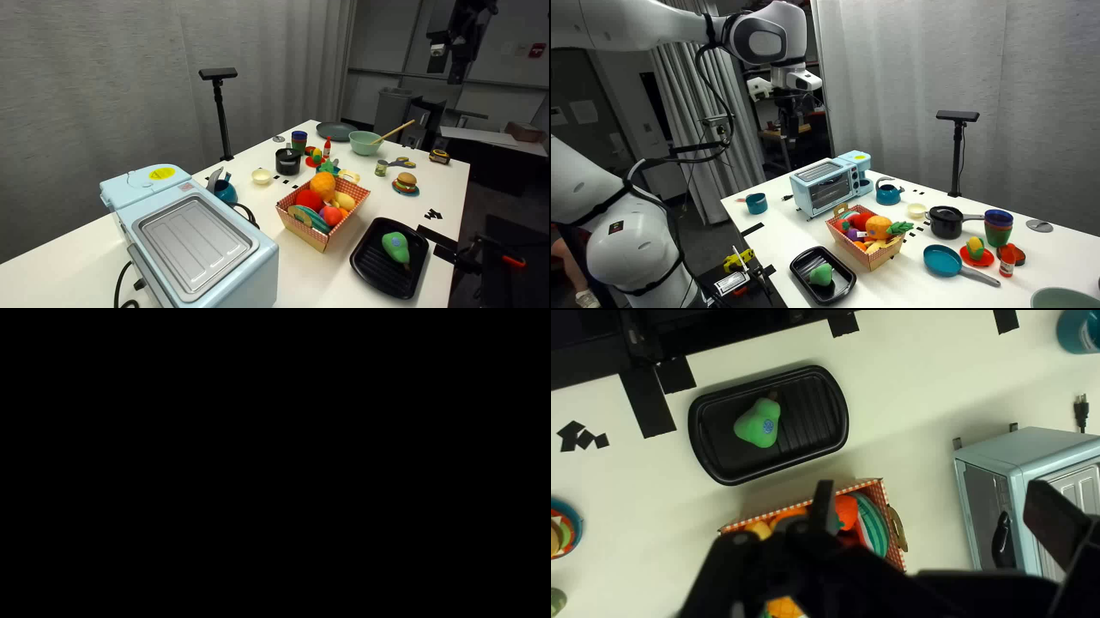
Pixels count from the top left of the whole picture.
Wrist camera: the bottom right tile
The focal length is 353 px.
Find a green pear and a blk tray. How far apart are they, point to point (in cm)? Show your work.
Green pear: pixel (758, 423), depth ≈ 54.2 cm
Blk tray: pixel (806, 412), depth ≈ 61.7 cm
Difference across the image ≈ 6.7 cm
Depth difference = 61.7 - 54.2 = 7.5 cm
Total distance = √(difference across the image² + depth difference²) = √(6.7² + 7.5²) = 10.1 cm
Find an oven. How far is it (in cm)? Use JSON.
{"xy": [1019, 455], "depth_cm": 54.9}
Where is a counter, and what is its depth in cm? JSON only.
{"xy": [901, 392], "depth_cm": 66.3}
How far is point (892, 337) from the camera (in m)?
0.640
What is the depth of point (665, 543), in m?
0.602
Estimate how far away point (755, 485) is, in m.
0.626
